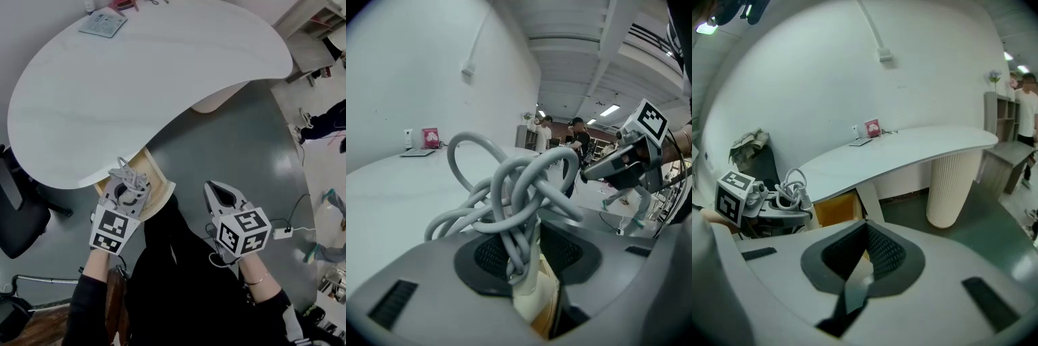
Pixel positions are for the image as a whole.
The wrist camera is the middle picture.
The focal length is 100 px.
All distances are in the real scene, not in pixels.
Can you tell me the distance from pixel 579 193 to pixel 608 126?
392.3cm

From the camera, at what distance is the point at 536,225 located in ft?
0.287

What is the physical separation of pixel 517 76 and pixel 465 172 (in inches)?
58.97

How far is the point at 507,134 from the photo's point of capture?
1.234m

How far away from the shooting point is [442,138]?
545mm

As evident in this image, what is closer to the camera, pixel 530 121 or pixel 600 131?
pixel 530 121

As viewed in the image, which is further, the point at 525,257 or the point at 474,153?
the point at 474,153

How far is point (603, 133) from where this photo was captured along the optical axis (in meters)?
3.594

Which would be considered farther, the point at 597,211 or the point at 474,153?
the point at 597,211

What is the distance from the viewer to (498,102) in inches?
36.17

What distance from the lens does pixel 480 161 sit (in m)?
0.372

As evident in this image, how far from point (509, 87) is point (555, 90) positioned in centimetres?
231.5

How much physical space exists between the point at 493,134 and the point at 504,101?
417mm

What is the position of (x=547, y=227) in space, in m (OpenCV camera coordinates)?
(0.024, 0.046, 0.079)

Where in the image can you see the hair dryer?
(528, 297)

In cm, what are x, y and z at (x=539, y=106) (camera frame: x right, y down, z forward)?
(82.8, -275.4, 370.3)

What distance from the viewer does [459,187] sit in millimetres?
195

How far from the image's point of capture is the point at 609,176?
0.143 metres
